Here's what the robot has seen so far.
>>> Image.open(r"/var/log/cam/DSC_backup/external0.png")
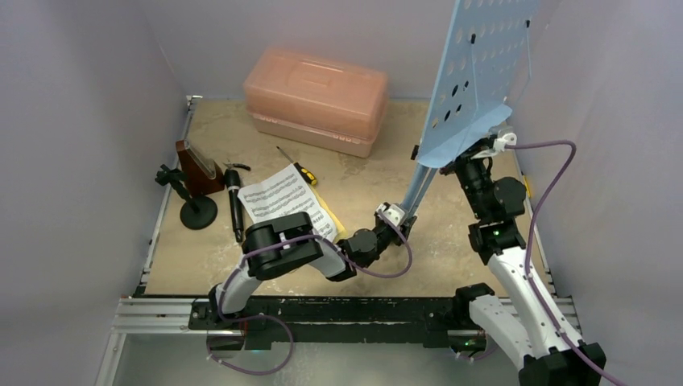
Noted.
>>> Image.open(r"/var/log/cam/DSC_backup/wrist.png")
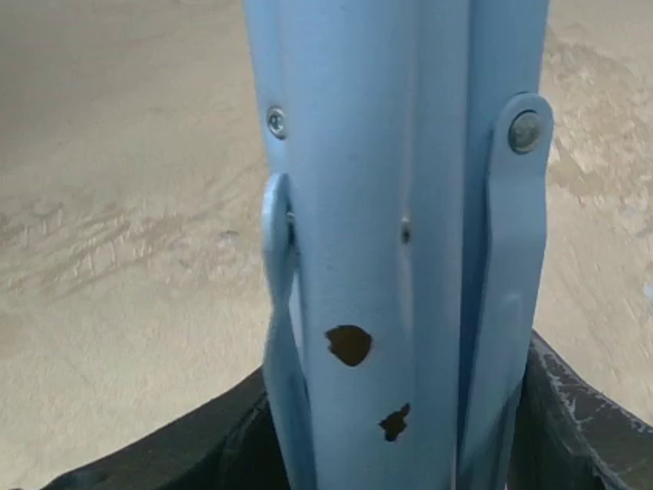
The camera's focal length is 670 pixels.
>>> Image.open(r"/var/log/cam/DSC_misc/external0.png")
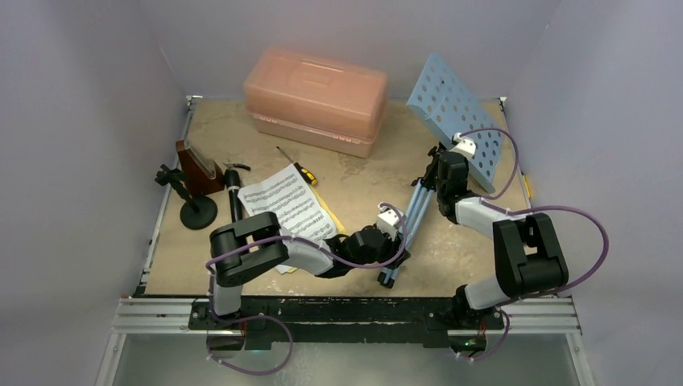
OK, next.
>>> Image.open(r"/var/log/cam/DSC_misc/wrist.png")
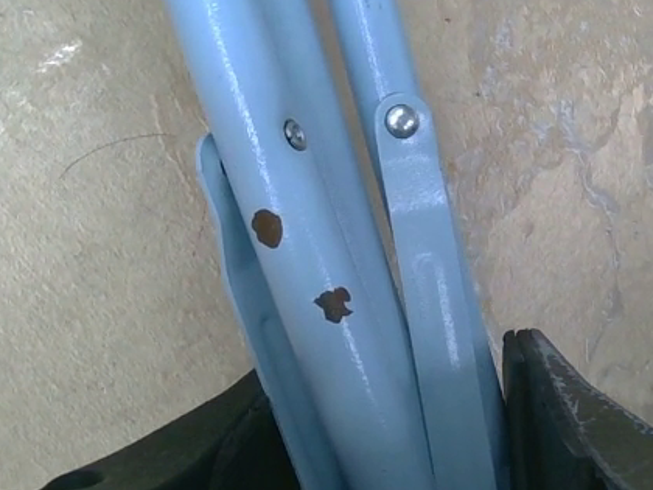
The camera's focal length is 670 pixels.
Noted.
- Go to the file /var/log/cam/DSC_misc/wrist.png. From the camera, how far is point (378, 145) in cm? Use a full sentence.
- The distance from the camera to point (378, 145) comes out to 11.4 cm.
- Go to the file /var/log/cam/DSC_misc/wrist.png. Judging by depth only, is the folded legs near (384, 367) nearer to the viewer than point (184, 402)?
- yes
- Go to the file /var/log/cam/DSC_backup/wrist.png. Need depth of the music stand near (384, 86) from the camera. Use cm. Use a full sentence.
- Measured from the camera, the music stand near (384, 86) is 6.2 cm away.
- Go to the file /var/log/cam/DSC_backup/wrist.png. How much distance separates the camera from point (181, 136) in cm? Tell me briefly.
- The distance between the lens and point (181, 136) is 34.5 cm.
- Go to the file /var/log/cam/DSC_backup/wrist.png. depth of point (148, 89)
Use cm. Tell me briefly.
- The camera is separated from point (148, 89) by 37.4 cm.
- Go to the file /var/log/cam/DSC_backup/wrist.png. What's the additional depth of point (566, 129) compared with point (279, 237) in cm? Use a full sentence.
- The front-to-back separation from point (279, 237) back to point (566, 129) is 26.8 cm.
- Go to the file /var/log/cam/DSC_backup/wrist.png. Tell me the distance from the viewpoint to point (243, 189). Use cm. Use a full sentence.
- From where the picture was taken, point (243, 189) is about 31.7 cm away.
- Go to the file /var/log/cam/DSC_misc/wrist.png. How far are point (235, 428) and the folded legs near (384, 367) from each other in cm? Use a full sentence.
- The distance from point (235, 428) to the folded legs near (384, 367) is 2.3 cm.
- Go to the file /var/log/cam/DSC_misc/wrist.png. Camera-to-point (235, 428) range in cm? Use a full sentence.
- The distance from the camera to point (235, 428) comes out to 9.8 cm.
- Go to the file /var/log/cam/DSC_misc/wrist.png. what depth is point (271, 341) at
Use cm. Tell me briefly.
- From the lens, point (271, 341) is about 10.9 cm away.
